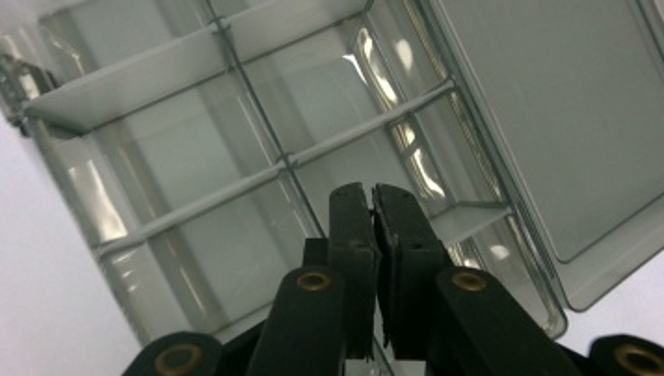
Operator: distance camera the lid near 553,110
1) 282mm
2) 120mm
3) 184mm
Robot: 3
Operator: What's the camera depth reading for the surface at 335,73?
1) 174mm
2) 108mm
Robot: 1
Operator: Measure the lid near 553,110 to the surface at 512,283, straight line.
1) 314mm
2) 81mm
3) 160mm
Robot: 2
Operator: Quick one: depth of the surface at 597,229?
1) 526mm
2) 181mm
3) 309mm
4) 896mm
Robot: 2
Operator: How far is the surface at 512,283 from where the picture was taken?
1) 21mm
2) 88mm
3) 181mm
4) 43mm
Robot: 3
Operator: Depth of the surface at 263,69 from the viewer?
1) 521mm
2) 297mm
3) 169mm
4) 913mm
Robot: 3
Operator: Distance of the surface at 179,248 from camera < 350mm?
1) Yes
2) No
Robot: 1
